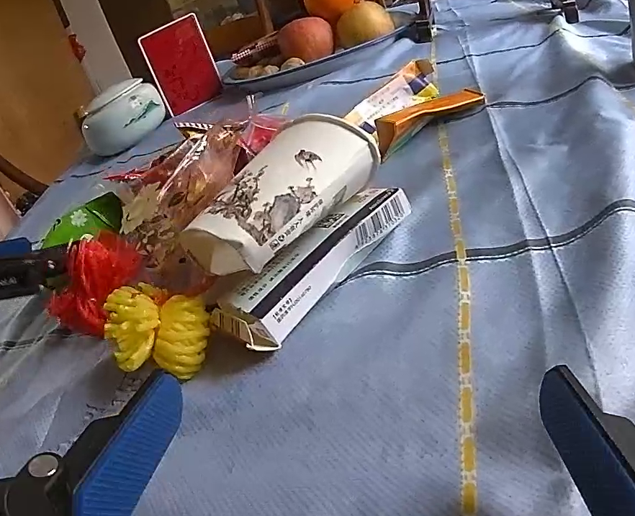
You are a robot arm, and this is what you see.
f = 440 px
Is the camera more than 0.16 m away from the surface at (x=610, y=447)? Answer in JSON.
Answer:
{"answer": false}
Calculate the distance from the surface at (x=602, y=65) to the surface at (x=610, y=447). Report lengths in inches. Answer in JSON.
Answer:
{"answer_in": 14.9}
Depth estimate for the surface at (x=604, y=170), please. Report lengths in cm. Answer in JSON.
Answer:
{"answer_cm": 20.1}
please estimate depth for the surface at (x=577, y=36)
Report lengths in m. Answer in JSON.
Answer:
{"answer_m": 0.376}
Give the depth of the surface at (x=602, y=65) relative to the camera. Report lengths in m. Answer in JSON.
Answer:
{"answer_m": 0.312}
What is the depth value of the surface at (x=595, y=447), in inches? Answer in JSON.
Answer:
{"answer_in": 2.9}
